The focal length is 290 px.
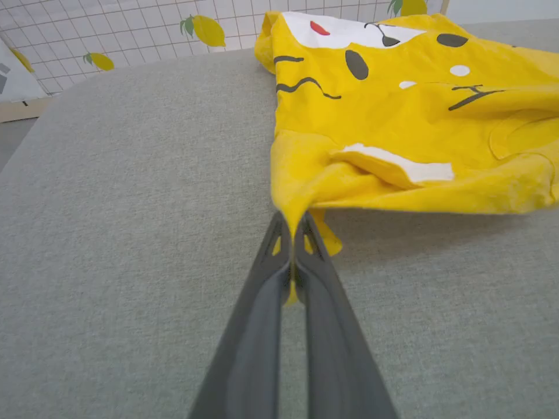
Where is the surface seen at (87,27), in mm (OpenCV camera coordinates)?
(-533, -505, 749)

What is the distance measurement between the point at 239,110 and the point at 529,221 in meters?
0.24

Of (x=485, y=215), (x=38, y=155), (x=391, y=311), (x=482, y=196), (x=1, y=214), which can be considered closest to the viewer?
(x=482, y=196)

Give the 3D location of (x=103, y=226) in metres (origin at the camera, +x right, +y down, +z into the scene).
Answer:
(-0.132, 0.012, 0.213)

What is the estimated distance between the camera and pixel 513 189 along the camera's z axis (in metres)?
0.14

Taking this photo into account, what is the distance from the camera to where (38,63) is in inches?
31.97

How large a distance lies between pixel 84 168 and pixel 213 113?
0.13 m

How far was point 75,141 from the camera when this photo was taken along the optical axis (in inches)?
11.11

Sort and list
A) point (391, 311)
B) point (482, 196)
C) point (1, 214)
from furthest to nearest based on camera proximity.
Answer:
point (1, 214)
point (391, 311)
point (482, 196)

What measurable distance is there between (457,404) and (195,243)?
0.563ft

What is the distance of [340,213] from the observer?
0.19 meters

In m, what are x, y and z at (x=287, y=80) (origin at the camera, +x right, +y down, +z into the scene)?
(0.007, -0.119, 0.256)

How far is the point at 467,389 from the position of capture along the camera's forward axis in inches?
5.53

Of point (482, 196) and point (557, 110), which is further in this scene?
point (557, 110)

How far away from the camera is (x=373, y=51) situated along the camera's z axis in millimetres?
288

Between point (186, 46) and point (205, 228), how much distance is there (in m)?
0.82

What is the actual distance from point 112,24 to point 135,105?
2.206ft

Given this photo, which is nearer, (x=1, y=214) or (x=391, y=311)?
(x=391, y=311)

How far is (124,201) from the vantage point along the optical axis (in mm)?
224

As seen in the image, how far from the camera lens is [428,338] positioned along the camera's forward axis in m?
0.15

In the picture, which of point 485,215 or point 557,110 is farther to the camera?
point 557,110

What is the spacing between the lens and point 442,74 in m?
0.27

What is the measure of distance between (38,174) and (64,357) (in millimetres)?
185
